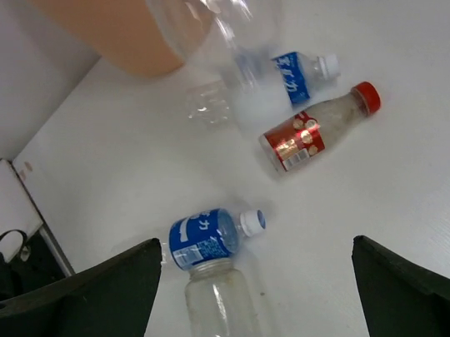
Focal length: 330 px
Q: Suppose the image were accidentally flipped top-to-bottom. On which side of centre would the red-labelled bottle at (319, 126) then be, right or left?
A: Right.
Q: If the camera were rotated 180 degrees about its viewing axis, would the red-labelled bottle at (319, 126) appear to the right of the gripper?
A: No.
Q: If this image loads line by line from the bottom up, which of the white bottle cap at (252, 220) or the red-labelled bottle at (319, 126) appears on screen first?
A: The white bottle cap.
